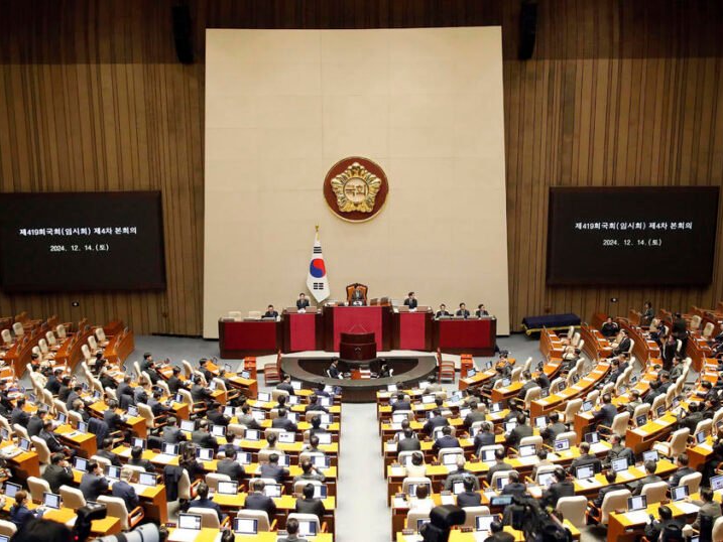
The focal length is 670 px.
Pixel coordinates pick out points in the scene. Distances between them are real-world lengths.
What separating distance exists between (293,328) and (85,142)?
8.70m

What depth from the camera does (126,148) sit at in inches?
801

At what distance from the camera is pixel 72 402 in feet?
41.9

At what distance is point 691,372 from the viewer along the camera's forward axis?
55.1 ft

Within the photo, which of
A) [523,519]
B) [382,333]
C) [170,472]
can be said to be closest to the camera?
[523,519]

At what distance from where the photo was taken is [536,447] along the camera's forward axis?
34.6 ft

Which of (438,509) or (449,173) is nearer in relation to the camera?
(438,509)

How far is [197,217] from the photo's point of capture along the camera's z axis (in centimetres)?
2072

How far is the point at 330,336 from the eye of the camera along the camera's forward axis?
18725 mm

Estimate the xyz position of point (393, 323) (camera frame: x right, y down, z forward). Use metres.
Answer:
(0.91, 1.49, 18.84)

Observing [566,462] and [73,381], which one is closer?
[566,462]

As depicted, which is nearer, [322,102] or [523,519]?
[523,519]

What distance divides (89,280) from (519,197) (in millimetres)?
13651

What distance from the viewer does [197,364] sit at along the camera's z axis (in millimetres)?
18339

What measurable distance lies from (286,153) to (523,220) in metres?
7.64

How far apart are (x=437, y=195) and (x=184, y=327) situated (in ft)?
29.7

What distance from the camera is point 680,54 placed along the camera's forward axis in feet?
66.1

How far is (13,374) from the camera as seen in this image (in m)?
15.3

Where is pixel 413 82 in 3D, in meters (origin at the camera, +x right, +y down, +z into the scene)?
(1.54, -5.58, 19.72)

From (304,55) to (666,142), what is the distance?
11.3 meters

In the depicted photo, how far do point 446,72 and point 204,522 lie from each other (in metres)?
15.3

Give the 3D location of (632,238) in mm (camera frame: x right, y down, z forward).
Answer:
(8348, -1009, 20645)

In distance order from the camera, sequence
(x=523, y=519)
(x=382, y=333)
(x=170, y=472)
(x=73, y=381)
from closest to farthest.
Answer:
(x=523, y=519) < (x=170, y=472) < (x=73, y=381) < (x=382, y=333)
